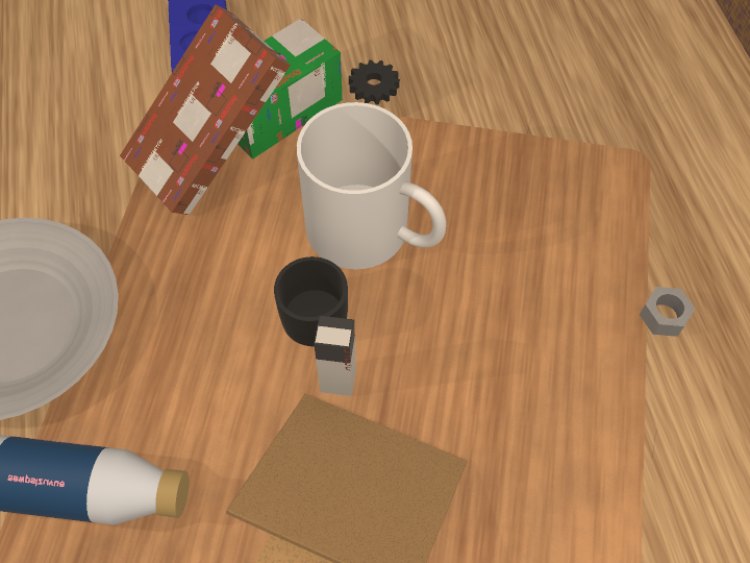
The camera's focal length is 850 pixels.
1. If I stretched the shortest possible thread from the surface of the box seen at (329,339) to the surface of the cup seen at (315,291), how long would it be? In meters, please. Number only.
0.016
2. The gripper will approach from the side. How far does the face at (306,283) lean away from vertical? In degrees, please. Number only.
3
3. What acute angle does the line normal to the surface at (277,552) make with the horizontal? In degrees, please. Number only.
90
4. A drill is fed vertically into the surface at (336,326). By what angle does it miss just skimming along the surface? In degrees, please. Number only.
90
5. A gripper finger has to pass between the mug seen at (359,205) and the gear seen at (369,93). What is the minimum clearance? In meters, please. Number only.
0.088
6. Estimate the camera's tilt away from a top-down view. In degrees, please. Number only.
30
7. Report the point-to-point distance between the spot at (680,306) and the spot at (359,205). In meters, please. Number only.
0.256
